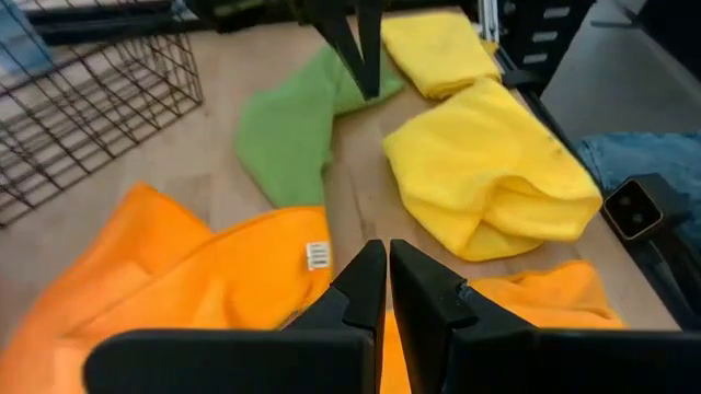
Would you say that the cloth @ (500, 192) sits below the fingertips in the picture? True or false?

False.

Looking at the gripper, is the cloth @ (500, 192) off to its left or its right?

Right.

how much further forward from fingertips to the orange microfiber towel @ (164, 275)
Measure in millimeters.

125 mm more.

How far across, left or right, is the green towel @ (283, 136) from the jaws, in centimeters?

It comes to 8.0 cm to the left.

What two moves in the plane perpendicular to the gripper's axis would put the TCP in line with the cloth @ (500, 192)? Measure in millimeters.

Shift 114 mm to the right and 41 mm down.

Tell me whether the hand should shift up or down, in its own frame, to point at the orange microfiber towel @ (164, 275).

Shift down.

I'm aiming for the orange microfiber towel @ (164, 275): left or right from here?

My answer: left.

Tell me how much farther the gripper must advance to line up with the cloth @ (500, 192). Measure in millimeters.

I'd say 189 mm.

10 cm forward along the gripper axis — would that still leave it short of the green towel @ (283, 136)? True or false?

true

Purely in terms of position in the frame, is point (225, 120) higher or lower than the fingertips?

Point (225, 120) is higher in the frame.

